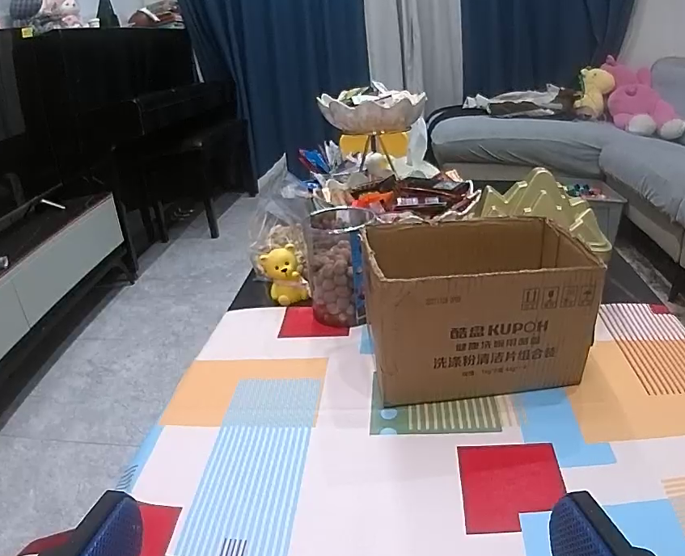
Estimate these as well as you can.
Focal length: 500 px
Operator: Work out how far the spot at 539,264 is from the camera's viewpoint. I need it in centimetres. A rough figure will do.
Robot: 60 cm from the camera.
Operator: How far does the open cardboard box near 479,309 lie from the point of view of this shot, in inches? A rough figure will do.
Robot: Roughly 18 in from the viewpoint.
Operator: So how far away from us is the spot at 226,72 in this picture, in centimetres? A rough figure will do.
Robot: Roughly 280 cm.
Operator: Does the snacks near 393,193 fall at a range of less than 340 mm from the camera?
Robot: No
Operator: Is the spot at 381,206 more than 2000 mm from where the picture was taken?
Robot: No
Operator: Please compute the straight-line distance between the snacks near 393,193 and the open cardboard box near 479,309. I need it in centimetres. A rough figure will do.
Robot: About 37 cm.
